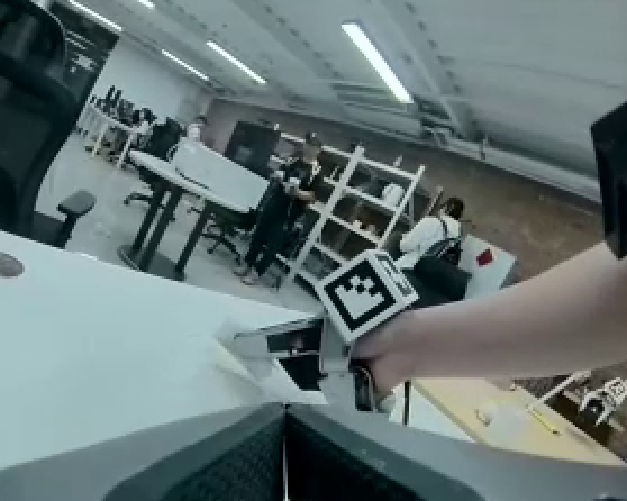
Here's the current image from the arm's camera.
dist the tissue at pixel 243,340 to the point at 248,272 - 3.2 metres
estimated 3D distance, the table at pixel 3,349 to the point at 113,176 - 5.1 metres
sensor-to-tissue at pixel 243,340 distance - 0.4 metres
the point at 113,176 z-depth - 4.4 metres
